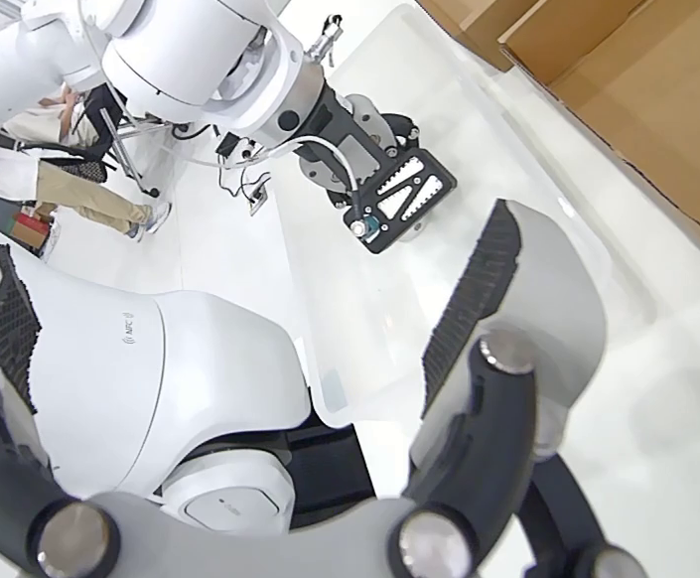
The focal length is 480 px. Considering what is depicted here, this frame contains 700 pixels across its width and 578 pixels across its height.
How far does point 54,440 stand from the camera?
39.5 centimetres

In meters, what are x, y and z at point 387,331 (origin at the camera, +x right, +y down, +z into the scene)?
(0.028, 0.038, 0.436)

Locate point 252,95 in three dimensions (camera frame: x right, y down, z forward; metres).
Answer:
(-0.068, -0.131, 0.306)

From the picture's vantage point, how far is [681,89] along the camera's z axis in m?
0.321

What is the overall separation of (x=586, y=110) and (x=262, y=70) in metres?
0.239

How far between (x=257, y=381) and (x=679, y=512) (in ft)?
1.203

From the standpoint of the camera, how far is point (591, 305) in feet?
0.280

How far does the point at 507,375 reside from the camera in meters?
0.077

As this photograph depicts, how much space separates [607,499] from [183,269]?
2.179 m

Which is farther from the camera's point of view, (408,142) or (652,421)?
(408,142)

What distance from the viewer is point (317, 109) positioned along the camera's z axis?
315mm

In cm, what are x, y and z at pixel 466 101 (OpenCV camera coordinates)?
(10.5, -17.1, 44.0)

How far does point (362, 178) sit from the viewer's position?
0.315m

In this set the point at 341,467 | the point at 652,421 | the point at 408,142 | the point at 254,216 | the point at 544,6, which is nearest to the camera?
the point at 652,421

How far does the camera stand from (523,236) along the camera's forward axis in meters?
0.091

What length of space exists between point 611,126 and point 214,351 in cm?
40.3

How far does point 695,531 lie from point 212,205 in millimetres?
2102

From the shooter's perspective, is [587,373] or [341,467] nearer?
[587,373]

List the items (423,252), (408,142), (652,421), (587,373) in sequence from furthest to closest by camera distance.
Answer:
1. (423,252)
2. (408,142)
3. (652,421)
4. (587,373)

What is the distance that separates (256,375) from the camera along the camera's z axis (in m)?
0.525

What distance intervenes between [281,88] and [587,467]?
29.9 cm

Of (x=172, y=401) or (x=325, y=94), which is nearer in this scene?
(x=325, y=94)

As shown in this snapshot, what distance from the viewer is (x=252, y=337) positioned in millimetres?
552
